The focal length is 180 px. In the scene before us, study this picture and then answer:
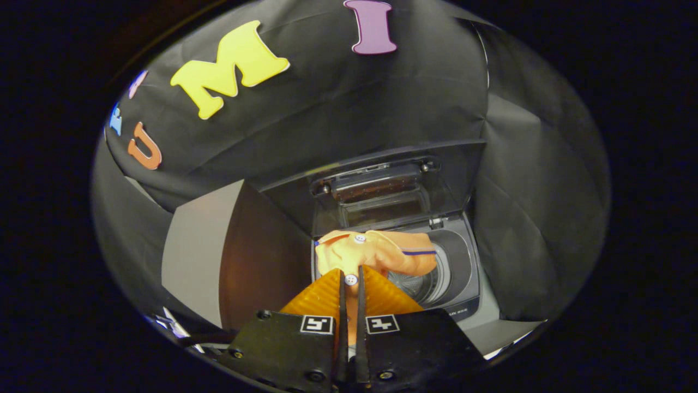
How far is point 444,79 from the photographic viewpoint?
0.365 meters

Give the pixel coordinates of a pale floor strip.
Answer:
(502, 332)

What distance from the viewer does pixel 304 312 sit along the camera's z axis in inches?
2.78

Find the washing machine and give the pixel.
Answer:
(464, 262)

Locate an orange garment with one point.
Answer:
(376, 251)

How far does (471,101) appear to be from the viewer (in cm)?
39.1
